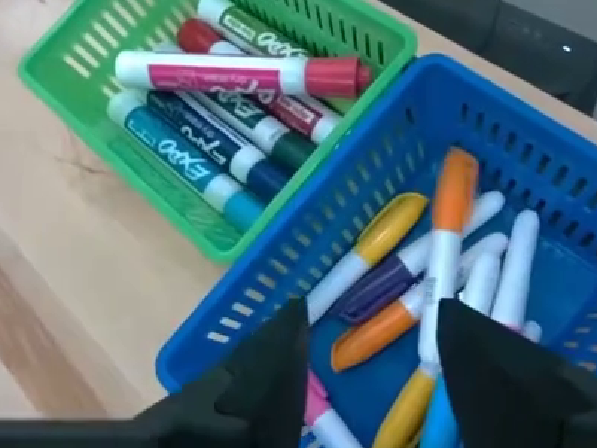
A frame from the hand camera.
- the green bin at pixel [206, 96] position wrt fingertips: left by 7.0 centimeters, up by 3.5 centimeters, forward by 14.9 centimeters
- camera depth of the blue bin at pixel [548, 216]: 19.3 centimeters
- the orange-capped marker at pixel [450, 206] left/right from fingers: right by 3.9 centimeters
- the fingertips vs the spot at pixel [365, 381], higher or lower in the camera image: higher
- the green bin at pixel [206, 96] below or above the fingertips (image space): above
